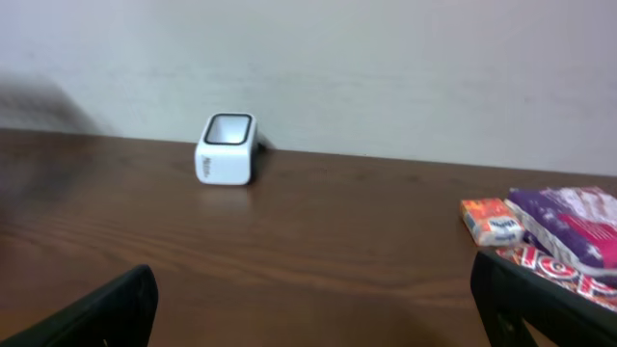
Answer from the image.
Question: How far past the fingertips, in the pointing direction, is the orange carton at (496, 227)?
Answer: 24.4 cm

Question: From the jaws, how far left or right is the orange carton at (496, 227)?
Answer: right 22.9 cm

